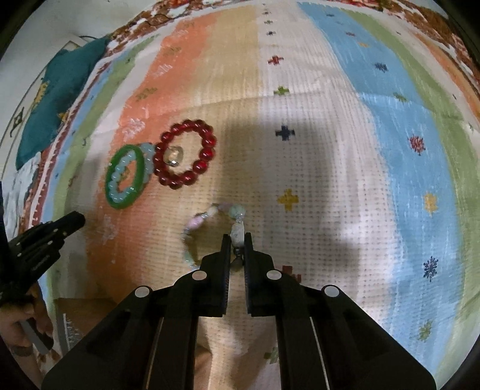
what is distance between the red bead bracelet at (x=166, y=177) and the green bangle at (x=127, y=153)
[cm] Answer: 8.0
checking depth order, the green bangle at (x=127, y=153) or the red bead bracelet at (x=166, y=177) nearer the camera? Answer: red bead bracelet
